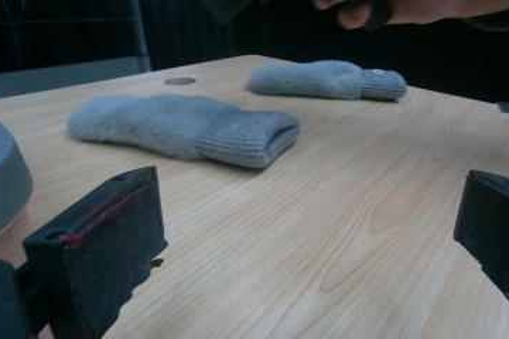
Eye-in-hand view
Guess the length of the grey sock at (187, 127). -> around 21.6 centimeters
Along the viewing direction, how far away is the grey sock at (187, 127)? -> It's roughly 26.8 centimeters from the lens.
